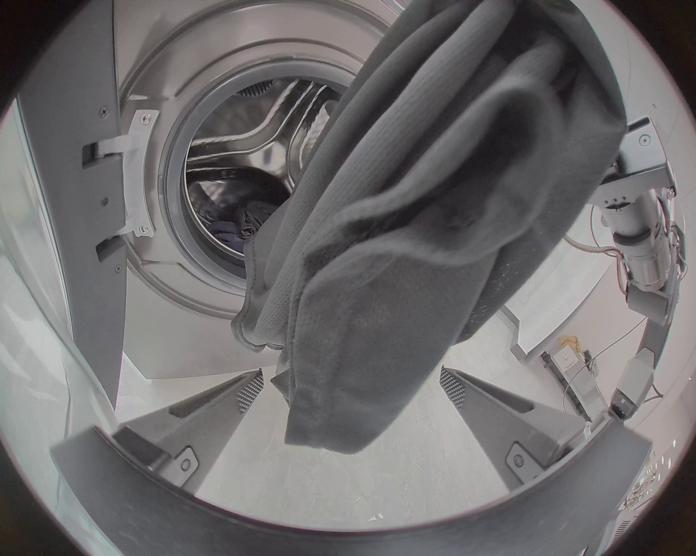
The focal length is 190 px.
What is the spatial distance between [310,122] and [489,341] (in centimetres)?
169.3

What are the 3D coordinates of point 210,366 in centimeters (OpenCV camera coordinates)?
(-31.5, 20.5, 34.5)

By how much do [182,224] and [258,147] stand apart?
30.2 cm

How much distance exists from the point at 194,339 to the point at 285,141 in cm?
45.7

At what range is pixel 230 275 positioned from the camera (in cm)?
23.9

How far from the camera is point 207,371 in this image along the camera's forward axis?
1.166ft

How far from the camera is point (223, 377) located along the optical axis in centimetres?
38.3

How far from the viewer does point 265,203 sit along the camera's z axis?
37.6 centimetres

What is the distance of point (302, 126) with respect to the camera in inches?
14.34

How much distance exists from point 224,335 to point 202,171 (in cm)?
37.1

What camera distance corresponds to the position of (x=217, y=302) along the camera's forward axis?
0.827 feet

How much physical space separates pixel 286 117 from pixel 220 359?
560mm

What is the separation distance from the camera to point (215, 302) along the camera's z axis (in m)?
0.249

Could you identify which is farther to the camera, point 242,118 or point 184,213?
point 242,118

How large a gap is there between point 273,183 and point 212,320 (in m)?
0.352

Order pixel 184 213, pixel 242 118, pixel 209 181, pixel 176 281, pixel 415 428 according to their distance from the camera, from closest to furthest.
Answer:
pixel 184 213, pixel 176 281, pixel 242 118, pixel 209 181, pixel 415 428

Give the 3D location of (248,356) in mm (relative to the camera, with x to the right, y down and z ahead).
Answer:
(-231, 182, 385)

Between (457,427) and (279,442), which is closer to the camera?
(279,442)

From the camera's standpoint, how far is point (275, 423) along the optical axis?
37.1 cm

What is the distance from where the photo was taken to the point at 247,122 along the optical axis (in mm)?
305

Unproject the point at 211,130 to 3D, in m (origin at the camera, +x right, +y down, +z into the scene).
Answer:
(-0.295, -0.318, 0.281)

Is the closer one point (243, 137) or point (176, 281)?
point (176, 281)

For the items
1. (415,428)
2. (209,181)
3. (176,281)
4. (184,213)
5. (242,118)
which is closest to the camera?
(184,213)
